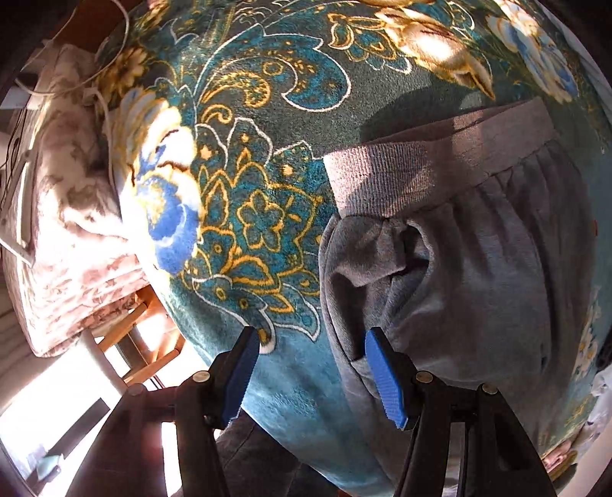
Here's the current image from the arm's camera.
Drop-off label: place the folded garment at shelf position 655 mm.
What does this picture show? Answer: A gripper with two blue-padded fingers reaches toward a piece of clothing with a wide waistband, laid out on a floral blanket.
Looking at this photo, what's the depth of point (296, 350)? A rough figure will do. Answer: 183 millimetres
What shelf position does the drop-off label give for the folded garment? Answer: The label gives a shelf position of 655 mm.
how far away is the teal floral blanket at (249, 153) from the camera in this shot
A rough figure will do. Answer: 150 millimetres
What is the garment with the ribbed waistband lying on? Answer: It is lying on a blanket with a floral pattern.
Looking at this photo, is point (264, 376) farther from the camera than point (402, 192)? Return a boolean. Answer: true
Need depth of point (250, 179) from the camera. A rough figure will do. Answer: 155 millimetres
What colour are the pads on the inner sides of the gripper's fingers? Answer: The pads are blue.
